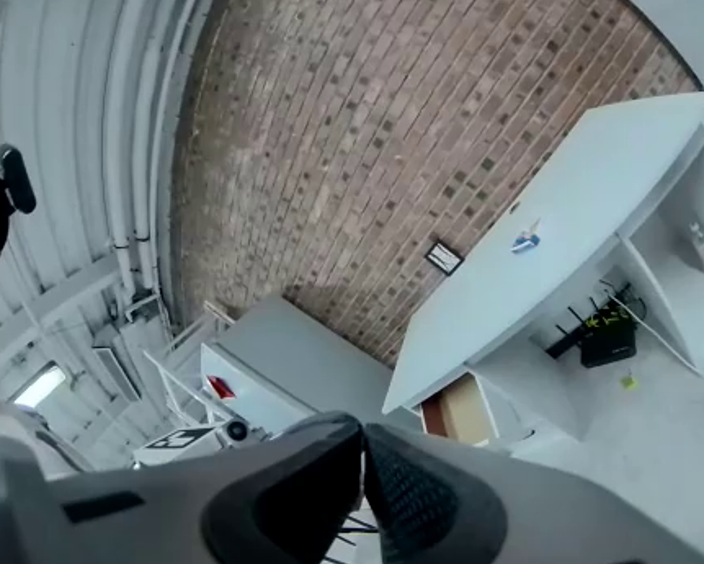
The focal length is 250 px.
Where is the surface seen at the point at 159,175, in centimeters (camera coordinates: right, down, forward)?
(-130.7, -74.7, 142.6)

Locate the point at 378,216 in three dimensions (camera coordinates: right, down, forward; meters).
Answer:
(0.119, -0.305, 1.144)

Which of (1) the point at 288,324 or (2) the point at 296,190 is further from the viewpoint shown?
(1) the point at 288,324

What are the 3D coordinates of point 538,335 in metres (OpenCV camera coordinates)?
(0.895, 0.243, 0.998)

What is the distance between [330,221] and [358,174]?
27.4 cm

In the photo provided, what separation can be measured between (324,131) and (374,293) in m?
0.833

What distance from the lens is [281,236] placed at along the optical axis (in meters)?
1.388

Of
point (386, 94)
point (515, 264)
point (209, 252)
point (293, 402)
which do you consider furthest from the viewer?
point (209, 252)

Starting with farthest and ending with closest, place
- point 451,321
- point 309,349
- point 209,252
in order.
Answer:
point 209,252 > point 309,349 > point 451,321

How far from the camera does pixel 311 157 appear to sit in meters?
1.128

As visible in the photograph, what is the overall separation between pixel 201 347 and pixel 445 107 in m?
1.472

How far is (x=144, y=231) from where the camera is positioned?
147.0cm

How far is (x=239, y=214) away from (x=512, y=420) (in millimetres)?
1640

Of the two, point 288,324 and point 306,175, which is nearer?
point 306,175

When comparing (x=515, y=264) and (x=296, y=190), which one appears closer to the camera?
(x=515, y=264)

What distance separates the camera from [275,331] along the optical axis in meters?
1.303

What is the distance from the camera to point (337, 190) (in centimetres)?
115.5

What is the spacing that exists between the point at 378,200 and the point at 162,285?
2.251m

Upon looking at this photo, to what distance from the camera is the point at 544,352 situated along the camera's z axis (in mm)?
1009

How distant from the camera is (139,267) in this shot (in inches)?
64.87

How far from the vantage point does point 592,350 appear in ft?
2.653

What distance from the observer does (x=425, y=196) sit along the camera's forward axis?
1.025 metres

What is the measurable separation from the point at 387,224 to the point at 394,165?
0.863 feet
